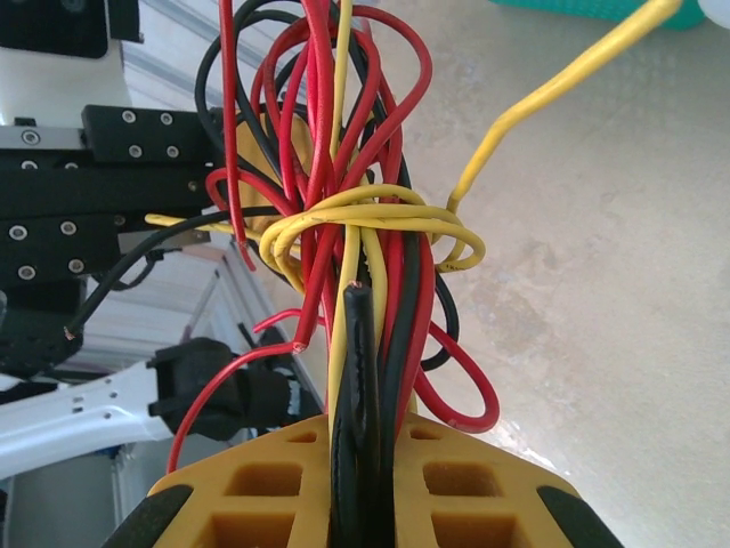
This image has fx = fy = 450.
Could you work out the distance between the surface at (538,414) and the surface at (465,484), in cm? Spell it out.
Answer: Twenty-six centimetres
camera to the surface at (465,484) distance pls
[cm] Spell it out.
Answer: Seven centimetres
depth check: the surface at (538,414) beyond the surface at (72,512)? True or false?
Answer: False
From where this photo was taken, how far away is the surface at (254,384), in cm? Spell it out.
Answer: Forty-seven centimetres
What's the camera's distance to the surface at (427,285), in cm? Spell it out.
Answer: Eight centimetres
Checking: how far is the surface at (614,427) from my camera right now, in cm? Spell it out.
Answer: Twenty-seven centimetres
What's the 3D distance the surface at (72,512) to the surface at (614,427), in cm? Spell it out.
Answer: Ninety-two centimetres
